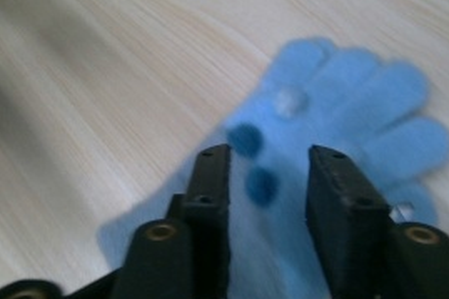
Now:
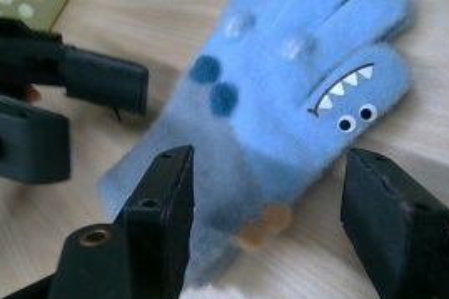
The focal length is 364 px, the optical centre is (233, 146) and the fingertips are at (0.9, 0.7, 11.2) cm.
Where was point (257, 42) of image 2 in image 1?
[309, 132]
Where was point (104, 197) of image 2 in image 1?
[104, 245]
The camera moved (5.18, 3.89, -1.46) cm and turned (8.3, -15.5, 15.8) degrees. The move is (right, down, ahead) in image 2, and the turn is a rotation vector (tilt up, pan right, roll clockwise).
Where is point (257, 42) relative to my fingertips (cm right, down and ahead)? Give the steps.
In image 1: (309, 132)
Lens distortion: small
Corrected for the turn = (309, 132) rotated by (-8.3, 15.5, -15.8) degrees = (420, 149)
Shift in x = 420 - 257 = 163 px
Pixels from centre = 420 - 233 = 187 px
Depth = (focal length · move right - pixels from centre · move ahead) / shift = (364 · 5.18 - 187 · (-1.46)) / 163 = (1885.52 - (-273.02)) / 163 = 2158.54 / 163 = 13.2 cm
Right of the camera = (x - centre x) · depth / focal length = (257 - 233) · 13.2 / 364 = 0.9 cm
Down from the camera = (y - centre y) · depth / focal length = (42 - 146) · 13.2 / 364 = -3.8 cm
From the fingertips = (right, down, depth) - fingertips = (0.9, -3.8, 13.2) - (0.9, 0.7, 11.2) = (0.0, -4.5, 2.0) cm
Is that point where the fingertips would close? no
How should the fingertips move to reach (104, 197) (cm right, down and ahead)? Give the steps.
In image 1: (104, 245)
Lens distortion: small
Corrected for the turn = (104, 245) rotated by (-8.3, 15.5, -15.8) degrees = (241, 317)
Shift in x = 241 - 104 = 137 px
Pixels from centre = 241 - 233 = 8 px
Depth = (focal length · move right - pixels from centre · move ahead) / shift = (364 · 5.18 - 8 · (-1.46)) / 137 = (1885.52 - (-11.68)) / 137 = 1897.2 / 137 = 13.8 cm
Right of the camera = (x - centre x) · depth / focal length = (104 - 233) · 13.8 / 364 = -4.9 cm
Down from the camera = (y - centre y) · depth / focal length = (197 - 146) · 13.8 / 364 = 1.9 cm
From the fingertips = (right, down, depth) - fingertips = (-4.9, 1.9, 13.8) - (0.9, 0.7, 11.2) = (-5.8, 1.2, 2.6) cm
Is that point where the fingertips would close? no
